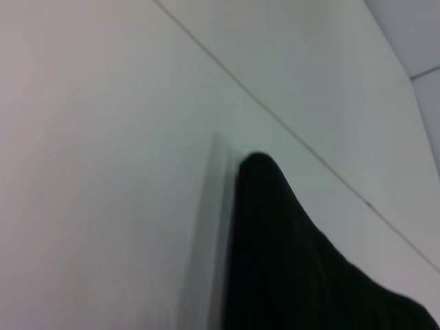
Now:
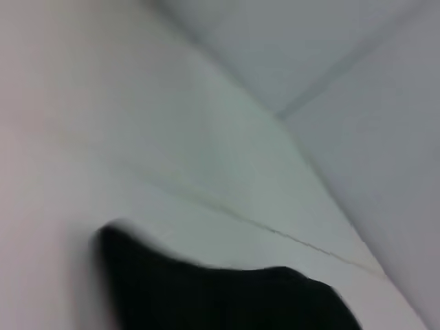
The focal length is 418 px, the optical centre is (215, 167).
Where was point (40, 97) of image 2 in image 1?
out of view
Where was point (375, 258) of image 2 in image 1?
out of view
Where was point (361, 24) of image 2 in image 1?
out of view
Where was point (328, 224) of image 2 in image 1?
[421, 210]
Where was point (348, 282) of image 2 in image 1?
[424, 285]
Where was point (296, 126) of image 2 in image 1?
[418, 85]
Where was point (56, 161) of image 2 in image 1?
[84, 17]
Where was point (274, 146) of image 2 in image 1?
[386, 99]
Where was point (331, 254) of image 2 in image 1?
[415, 246]
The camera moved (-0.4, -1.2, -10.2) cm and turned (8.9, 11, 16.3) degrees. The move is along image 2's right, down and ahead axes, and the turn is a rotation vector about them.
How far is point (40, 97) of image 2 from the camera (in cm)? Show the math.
Same point in image 1: out of view, so can't triangulate
Depth ≈ 32.8 cm
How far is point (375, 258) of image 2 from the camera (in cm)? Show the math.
Same point in image 1: out of view, so can't triangulate
Depth ≈ 89.3 cm
